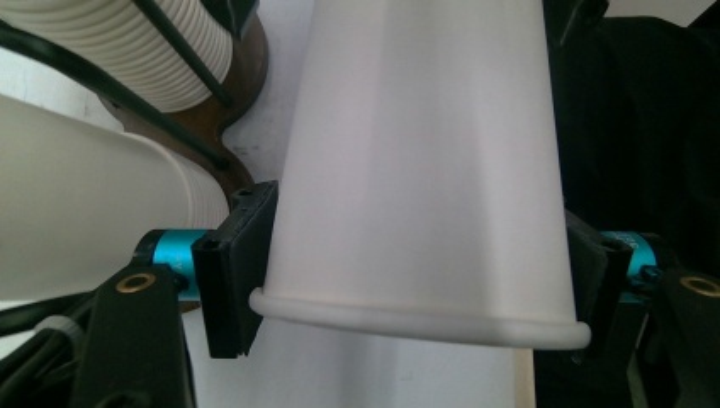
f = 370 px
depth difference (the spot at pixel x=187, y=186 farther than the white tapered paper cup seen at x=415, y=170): 9.8 cm.
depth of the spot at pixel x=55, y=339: 6.2 cm.
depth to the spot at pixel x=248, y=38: 22.3 cm.
